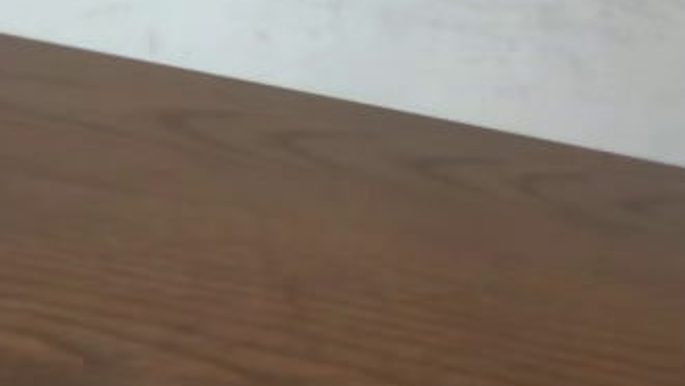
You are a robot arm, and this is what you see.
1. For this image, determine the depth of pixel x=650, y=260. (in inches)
Its depth is about 19.8 inches.
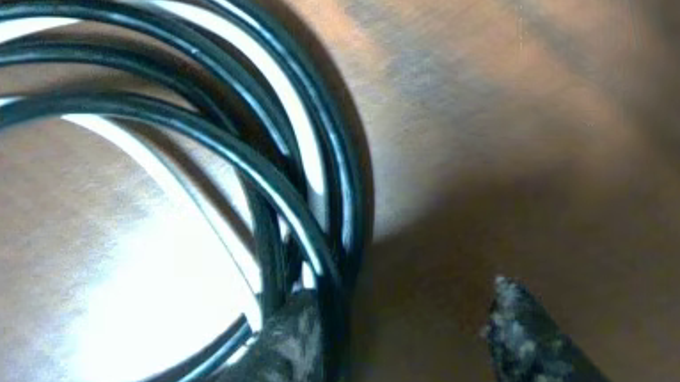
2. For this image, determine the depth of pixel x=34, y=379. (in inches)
Its depth is about 4.5 inches.
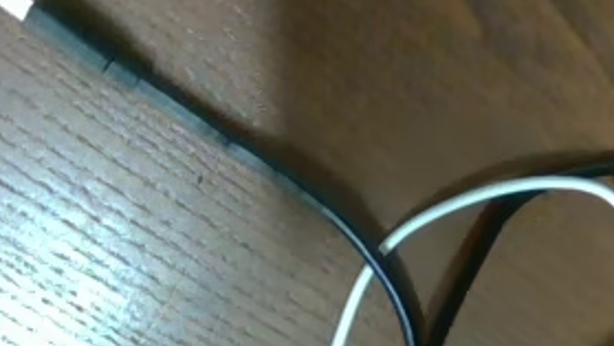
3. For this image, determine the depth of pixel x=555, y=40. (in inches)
Its depth is about 6.8 inches.
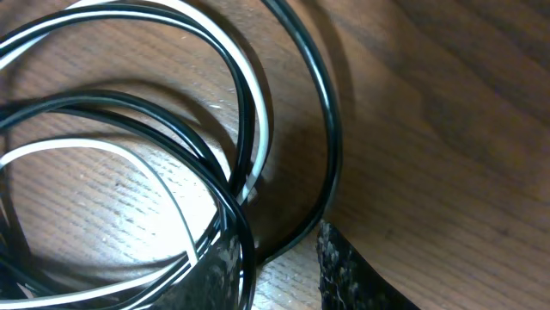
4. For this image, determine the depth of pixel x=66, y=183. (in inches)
Its depth is about 4.2 inches.
